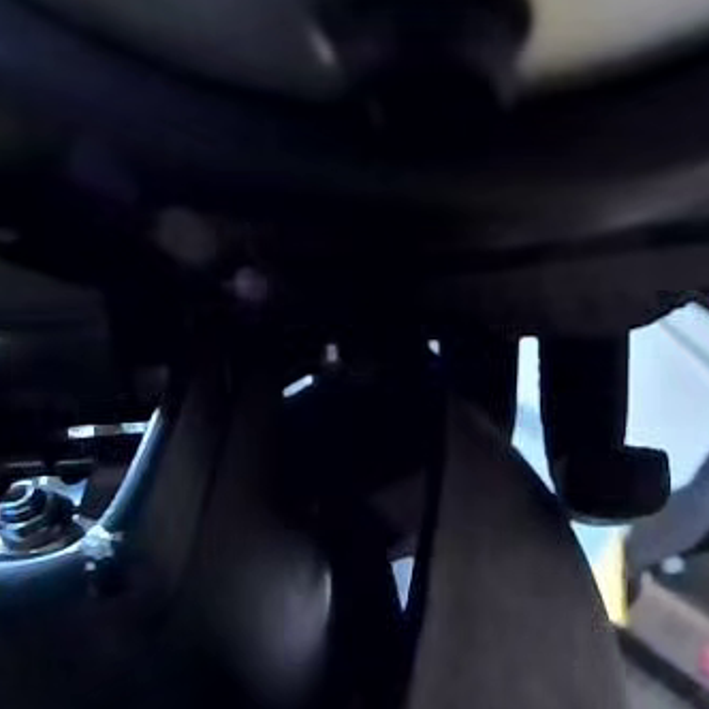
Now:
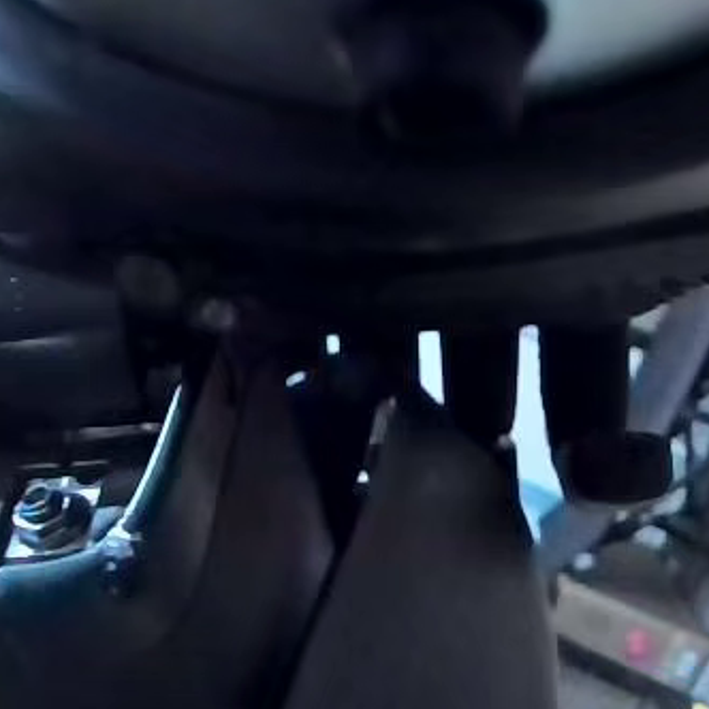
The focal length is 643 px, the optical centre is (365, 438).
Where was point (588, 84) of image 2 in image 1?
on the gripper
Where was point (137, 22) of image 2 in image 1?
on the gripper
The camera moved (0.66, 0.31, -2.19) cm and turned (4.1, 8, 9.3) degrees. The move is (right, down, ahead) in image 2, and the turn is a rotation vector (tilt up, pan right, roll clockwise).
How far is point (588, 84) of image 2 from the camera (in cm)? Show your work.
In image 1: it moves with the camera, so can't triangulate
Estimated depth ≈ 5.0 cm
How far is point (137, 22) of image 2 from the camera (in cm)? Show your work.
In image 1: it moves with the camera, so can't triangulate
Estimated depth ≈ 4.6 cm
